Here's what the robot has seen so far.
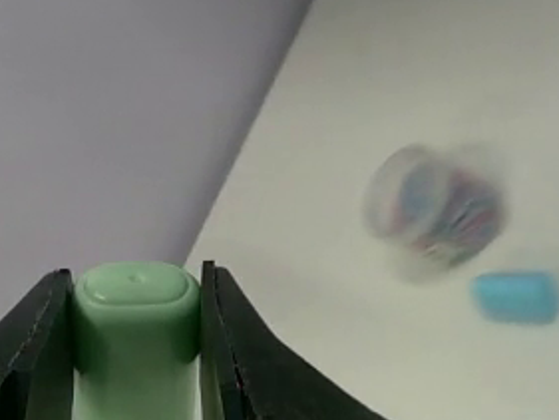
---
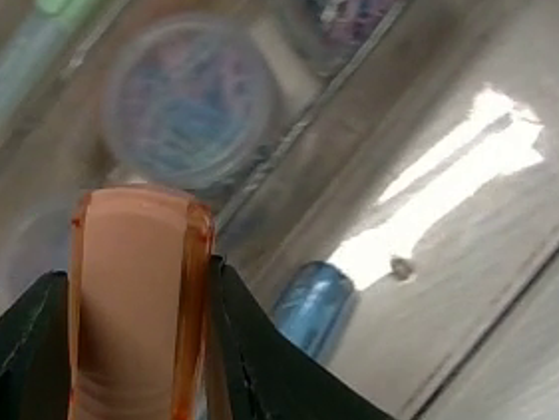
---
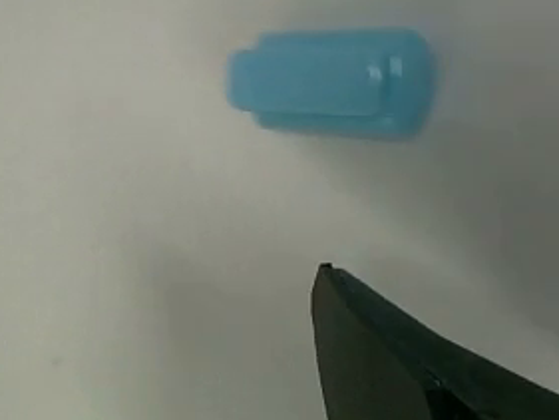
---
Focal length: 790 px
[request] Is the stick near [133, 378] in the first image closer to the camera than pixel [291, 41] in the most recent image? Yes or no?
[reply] Yes.
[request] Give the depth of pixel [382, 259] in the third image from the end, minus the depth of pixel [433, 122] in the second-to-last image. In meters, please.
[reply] 0.242m.
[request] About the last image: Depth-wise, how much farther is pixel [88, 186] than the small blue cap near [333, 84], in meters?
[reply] Roughly 0.070m.
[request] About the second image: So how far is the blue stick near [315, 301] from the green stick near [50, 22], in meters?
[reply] Roughly 0.164m.
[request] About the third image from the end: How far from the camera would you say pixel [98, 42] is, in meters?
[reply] Roughly 0.704m.
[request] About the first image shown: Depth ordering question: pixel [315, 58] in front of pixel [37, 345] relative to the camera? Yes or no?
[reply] No.
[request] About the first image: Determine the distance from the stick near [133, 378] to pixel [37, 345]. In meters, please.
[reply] Roughly 0.043m.
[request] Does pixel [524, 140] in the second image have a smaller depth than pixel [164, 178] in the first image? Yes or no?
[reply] Yes.
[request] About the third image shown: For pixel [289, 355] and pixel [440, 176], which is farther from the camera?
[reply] Pixel [289, 355].
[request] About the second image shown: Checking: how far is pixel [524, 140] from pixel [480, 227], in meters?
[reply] Roughly 0.033m.
